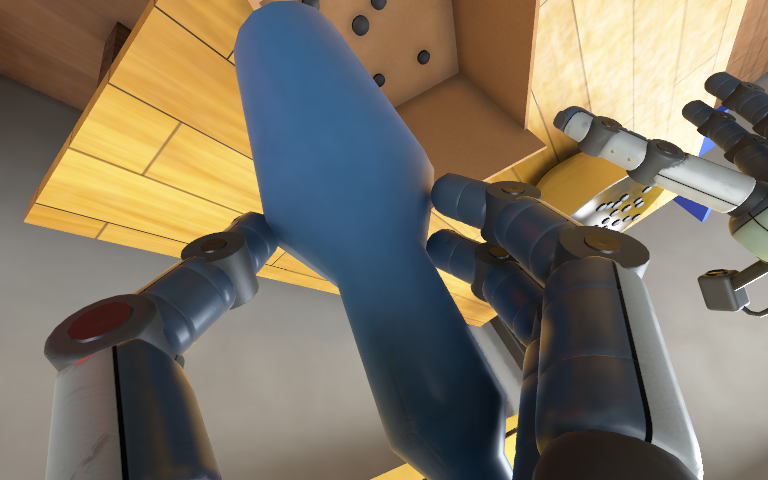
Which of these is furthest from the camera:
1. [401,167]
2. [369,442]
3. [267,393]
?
[369,442]

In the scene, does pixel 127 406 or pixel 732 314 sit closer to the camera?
pixel 127 406

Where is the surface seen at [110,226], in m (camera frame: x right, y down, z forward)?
(-0.522, -0.026, 0.640)

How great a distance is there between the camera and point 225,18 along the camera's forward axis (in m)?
0.47

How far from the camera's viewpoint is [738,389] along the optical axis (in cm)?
235.1

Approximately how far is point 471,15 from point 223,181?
53.4 centimetres

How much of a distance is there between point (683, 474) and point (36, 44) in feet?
4.87

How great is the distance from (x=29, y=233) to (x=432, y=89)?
3.100 feet

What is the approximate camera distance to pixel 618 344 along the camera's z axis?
49mm

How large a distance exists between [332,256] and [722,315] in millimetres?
3535

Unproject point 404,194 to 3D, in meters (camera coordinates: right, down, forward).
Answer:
(0.007, -0.015, 0.108)

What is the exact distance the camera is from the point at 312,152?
0.10 metres

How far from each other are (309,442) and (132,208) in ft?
2.48

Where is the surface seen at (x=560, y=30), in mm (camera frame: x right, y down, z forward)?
(375, -446, 713)

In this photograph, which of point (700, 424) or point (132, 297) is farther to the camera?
point (700, 424)

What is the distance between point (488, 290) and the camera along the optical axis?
108mm

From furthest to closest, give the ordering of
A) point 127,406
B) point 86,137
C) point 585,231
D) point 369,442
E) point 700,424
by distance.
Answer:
point 700,424 > point 369,442 > point 86,137 > point 585,231 > point 127,406

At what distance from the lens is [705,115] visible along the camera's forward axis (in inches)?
10.58

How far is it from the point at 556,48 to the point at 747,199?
2.361ft

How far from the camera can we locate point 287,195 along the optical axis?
107 mm

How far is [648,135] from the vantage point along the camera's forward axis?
1.21 meters

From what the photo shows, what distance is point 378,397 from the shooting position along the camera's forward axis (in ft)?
0.27

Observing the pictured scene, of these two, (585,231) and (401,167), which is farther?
(401,167)
